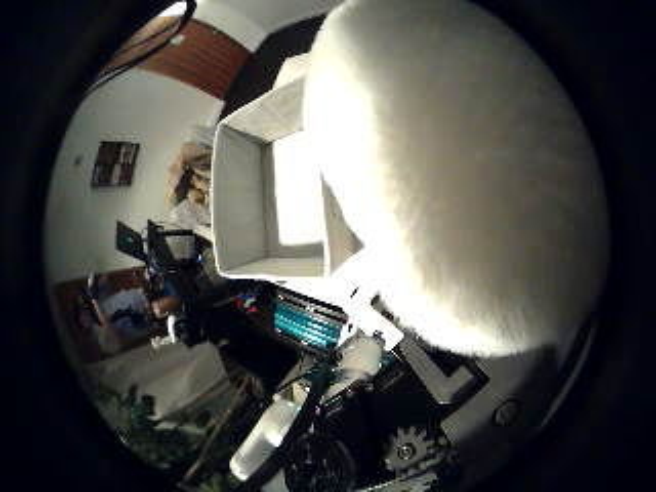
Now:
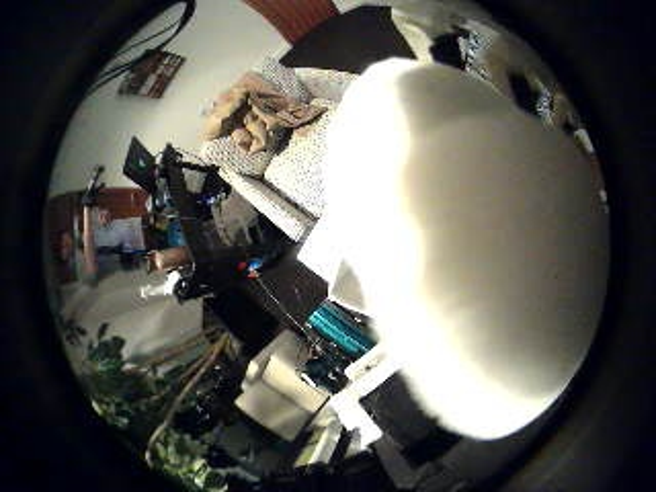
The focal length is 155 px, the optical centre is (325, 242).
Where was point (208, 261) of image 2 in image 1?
[197, 300]
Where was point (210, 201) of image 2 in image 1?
[199, 259]
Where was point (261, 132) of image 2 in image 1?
[208, 186]
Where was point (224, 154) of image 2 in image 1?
[188, 214]
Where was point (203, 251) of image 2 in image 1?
[192, 293]
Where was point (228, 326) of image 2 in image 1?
[246, 366]
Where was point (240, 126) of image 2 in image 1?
[191, 187]
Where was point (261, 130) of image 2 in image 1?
[207, 184]
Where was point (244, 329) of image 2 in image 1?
[263, 365]
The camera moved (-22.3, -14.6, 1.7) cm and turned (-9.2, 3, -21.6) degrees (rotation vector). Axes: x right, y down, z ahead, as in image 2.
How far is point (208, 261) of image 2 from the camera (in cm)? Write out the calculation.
Match in image 1: (197, 300)
Lens distortion: too large to triangulate
Estimated depth ≈ 55.5 cm
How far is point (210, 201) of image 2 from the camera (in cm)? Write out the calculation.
Match in image 1: (199, 259)
Lens distortion: too large to triangulate
Estimated depth ≈ 116.5 cm
